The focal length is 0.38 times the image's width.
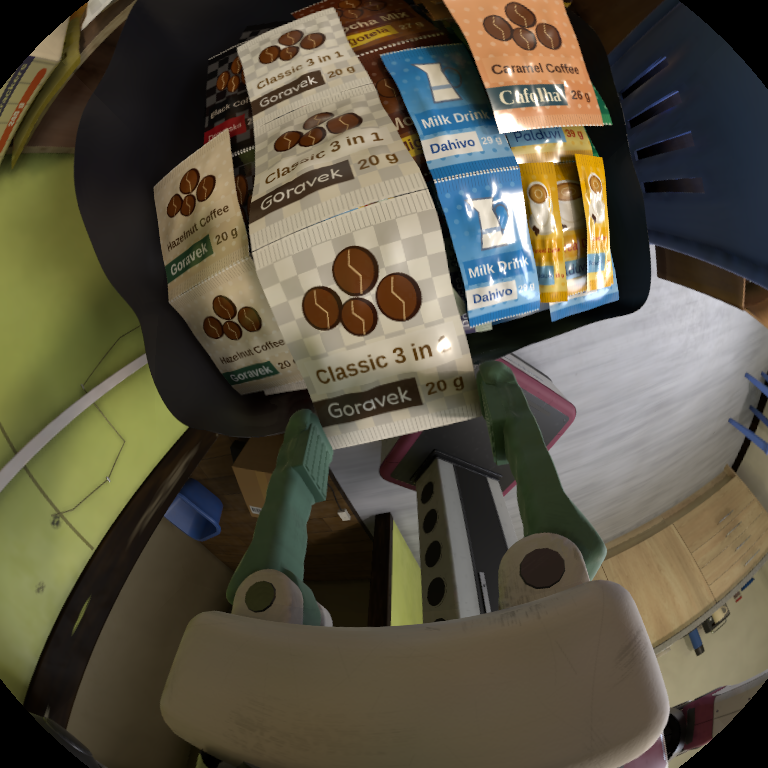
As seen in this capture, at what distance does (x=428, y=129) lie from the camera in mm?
123

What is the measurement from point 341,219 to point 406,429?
3.75 inches

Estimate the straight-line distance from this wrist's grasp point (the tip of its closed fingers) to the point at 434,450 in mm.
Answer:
565

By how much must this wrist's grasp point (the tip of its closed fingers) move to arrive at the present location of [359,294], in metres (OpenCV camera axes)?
(-0.017, -0.048, -0.029)

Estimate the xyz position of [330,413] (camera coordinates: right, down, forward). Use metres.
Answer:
(-0.025, 0.014, 0.132)

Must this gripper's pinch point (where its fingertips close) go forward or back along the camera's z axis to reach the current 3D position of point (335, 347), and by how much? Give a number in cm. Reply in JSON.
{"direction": "back", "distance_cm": 1.8}

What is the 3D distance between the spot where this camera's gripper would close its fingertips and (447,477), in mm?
538

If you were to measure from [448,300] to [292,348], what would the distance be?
0.221 ft

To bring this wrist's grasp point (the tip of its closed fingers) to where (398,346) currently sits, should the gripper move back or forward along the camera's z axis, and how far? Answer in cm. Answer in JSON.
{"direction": "back", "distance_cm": 1.9}

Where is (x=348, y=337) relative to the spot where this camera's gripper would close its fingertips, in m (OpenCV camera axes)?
(-0.022, -0.033, -0.020)

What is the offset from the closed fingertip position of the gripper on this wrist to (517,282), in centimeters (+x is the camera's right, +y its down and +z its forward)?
(8.0, -8.1, 3.5)

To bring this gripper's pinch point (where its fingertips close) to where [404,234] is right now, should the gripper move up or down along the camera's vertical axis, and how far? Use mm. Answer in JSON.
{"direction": "up", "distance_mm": 69}

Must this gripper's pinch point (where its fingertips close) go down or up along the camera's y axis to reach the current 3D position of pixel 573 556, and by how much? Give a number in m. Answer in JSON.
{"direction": "down", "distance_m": 0.020}

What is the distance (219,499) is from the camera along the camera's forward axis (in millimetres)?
1192

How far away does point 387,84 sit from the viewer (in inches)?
4.39

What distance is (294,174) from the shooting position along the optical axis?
101mm

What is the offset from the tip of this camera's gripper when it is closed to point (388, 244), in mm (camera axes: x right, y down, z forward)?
(-6, -65, -37)

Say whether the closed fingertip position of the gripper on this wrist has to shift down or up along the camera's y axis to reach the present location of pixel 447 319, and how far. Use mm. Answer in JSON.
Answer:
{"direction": "up", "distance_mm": 40}

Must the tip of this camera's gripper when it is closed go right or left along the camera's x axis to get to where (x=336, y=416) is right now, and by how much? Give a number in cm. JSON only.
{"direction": "left", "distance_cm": 2.9}

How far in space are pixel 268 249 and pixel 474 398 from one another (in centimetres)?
10.9
